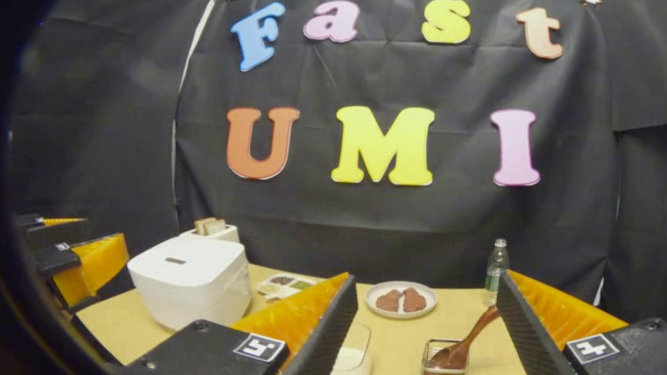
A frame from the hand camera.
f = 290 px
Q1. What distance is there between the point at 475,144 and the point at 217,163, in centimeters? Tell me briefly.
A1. My estimate is 98.3 cm.

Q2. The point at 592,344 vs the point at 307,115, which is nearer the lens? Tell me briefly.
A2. The point at 592,344 sits closer.

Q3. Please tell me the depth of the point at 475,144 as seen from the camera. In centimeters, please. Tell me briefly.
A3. Somewhere near 85.6 cm.

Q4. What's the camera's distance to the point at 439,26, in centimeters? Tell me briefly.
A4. The depth is 88.2 cm.

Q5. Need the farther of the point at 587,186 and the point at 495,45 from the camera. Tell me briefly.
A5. The farther one is the point at 495,45.

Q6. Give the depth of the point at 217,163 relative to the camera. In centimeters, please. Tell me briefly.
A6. I'd estimate 108.2 cm.

